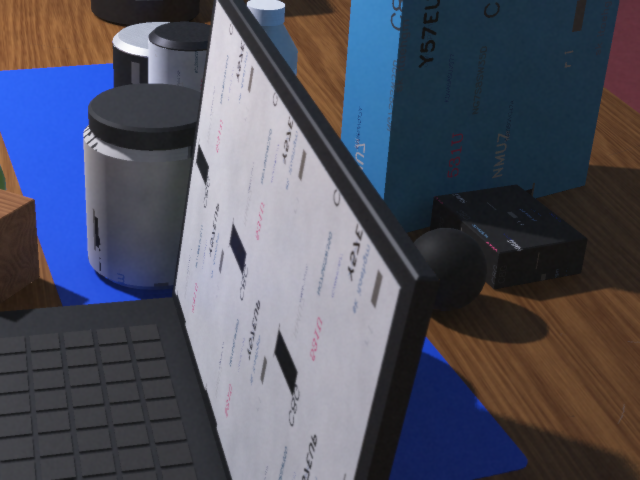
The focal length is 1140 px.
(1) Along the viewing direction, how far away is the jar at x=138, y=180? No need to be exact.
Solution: About 695 mm
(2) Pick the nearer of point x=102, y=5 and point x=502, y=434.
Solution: Point x=502, y=434
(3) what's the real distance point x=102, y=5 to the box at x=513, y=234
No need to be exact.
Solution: About 617 mm
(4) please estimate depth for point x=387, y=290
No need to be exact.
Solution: About 368 mm
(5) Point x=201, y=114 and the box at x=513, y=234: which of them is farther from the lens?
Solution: The box at x=513, y=234
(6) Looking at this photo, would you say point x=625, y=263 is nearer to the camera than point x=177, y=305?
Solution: Nope
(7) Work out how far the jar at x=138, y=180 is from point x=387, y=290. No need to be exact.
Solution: About 357 mm
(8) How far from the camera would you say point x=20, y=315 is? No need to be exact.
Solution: About 680 mm
